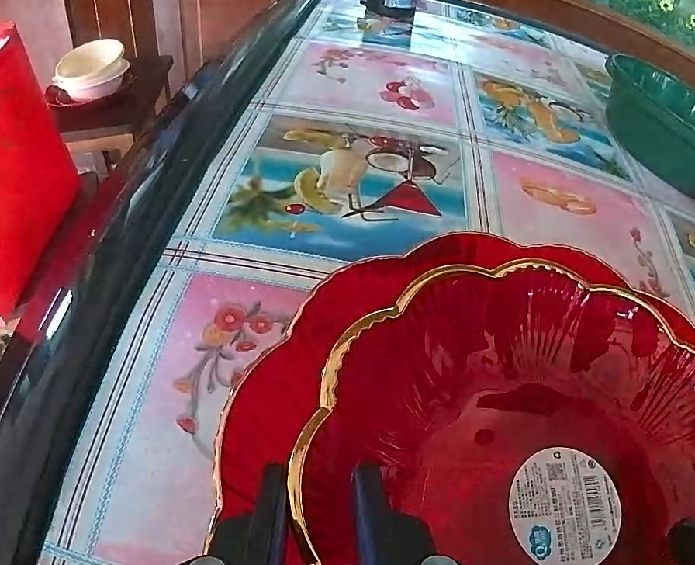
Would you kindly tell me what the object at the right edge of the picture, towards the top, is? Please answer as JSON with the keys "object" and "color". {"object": "basin", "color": "green"}
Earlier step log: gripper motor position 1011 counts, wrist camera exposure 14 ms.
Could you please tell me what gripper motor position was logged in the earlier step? The gripper motor position logged was 1011 counts.
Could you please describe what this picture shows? A gripper is at a scalloped red dish with a gold rim, which sits with another red dish on a table covered in fruit, flower and beach pictures, with a green basin and some pale bowls further away.
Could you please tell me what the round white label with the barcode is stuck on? The label is on the inside of the red dish with the gold rim.
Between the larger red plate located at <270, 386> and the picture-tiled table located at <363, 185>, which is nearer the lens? the larger red plate
